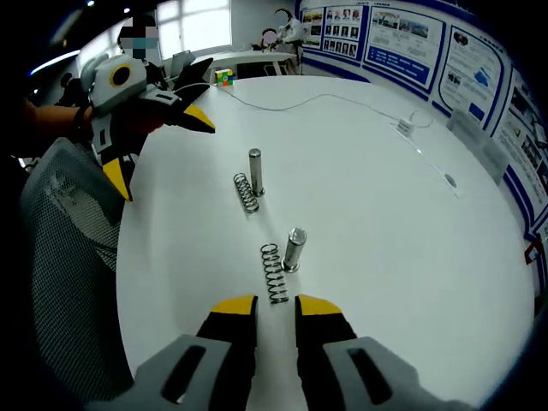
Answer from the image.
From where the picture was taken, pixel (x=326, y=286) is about 6 in away.
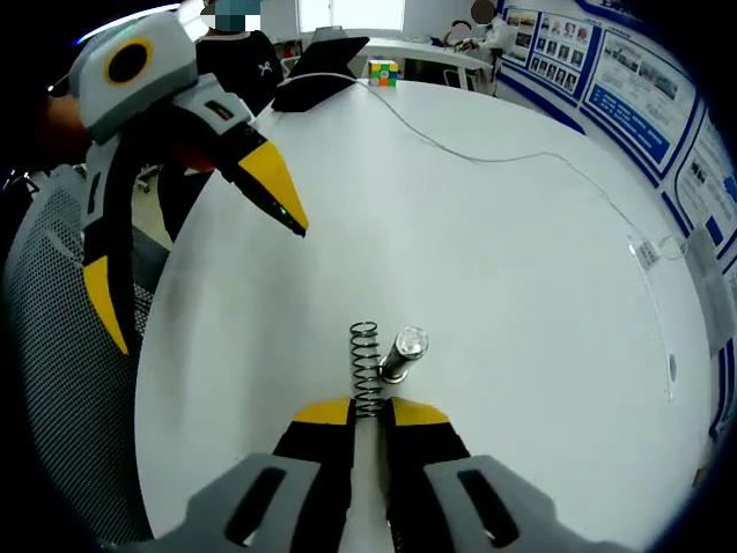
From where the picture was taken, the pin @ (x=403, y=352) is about 3 in away.
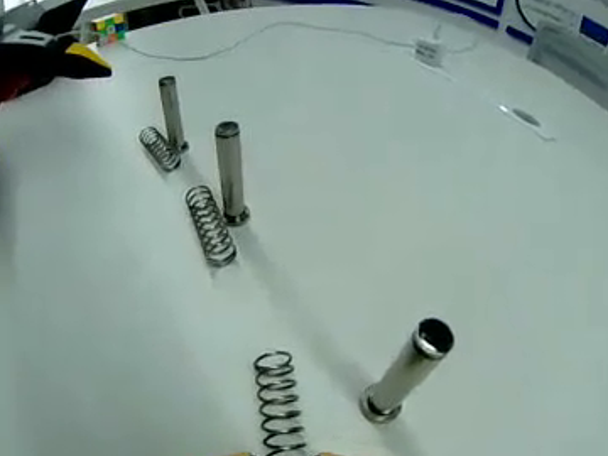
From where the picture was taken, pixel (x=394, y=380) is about 4 in away.
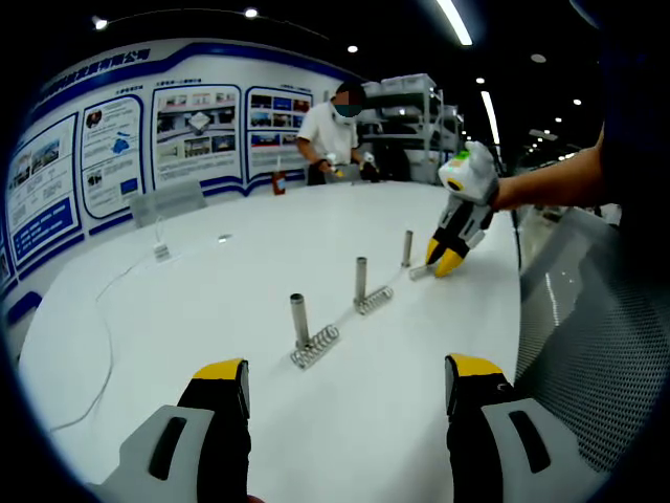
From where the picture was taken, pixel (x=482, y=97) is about 107 in away.
